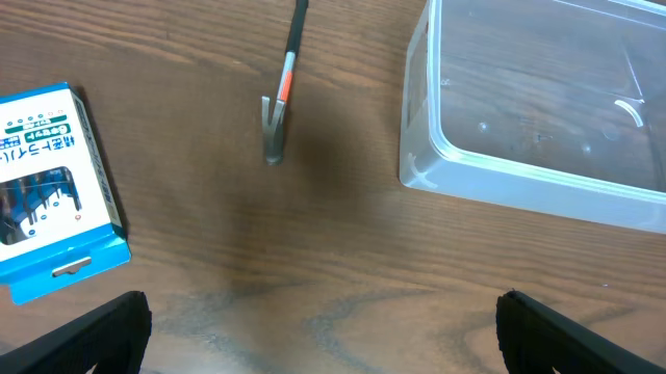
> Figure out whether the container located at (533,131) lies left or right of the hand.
In this image, the container located at (533,131) sits on the gripper's right.
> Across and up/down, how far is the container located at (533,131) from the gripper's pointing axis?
The in-plane displacement from the gripper axis to the container located at (533,131) amounts to 8.1 inches right and 1.1 inches down.
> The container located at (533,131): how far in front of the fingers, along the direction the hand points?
The axial distance from the jaws to the container located at (533,131) is 10.5 inches.
